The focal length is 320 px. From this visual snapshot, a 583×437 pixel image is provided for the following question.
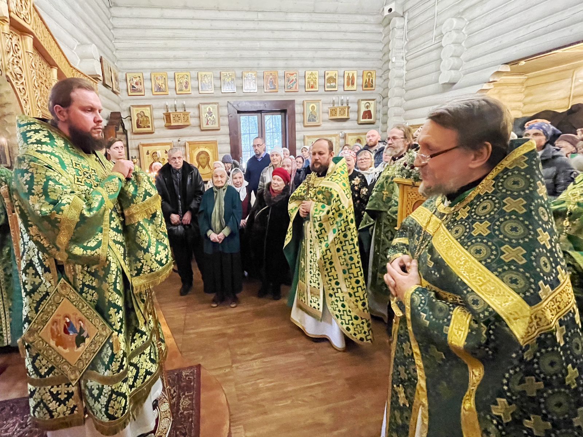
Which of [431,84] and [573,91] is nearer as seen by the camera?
[573,91]

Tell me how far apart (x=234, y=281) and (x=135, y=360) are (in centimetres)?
245

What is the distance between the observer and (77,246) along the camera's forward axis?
143cm

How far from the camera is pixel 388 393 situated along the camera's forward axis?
1.66 m

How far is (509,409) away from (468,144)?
2.97ft

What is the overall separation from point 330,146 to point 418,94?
597cm

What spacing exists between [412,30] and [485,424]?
9.14 metres

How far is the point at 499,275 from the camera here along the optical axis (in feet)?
3.27

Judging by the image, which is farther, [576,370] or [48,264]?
[48,264]

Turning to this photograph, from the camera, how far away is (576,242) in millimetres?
1562

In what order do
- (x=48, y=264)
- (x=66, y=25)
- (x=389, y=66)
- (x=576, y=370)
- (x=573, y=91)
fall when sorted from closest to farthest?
(x=576, y=370), (x=48, y=264), (x=66, y=25), (x=573, y=91), (x=389, y=66)

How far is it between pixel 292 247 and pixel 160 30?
7.58m

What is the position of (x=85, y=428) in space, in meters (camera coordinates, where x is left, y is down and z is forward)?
(1.13, 1.16, 1.75)

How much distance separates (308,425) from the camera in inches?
88.4

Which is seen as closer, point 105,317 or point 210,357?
point 105,317

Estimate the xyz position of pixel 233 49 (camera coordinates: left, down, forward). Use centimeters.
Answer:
(155, -452, 853)

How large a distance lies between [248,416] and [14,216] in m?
2.54

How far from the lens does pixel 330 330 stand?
3186 millimetres

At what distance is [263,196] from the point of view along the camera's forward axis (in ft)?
13.4

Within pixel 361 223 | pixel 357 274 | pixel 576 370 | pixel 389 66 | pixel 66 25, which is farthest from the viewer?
pixel 389 66

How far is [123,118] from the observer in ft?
26.4

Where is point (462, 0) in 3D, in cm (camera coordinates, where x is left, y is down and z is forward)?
(-339, -432, 632)

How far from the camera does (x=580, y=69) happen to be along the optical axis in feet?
18.9
